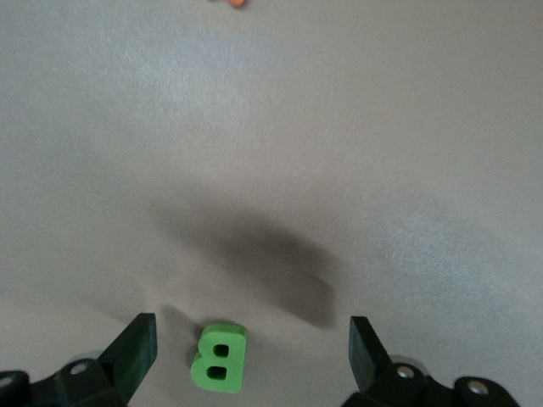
Straight-line range from the fingertips to the small green letter: 21 mm.
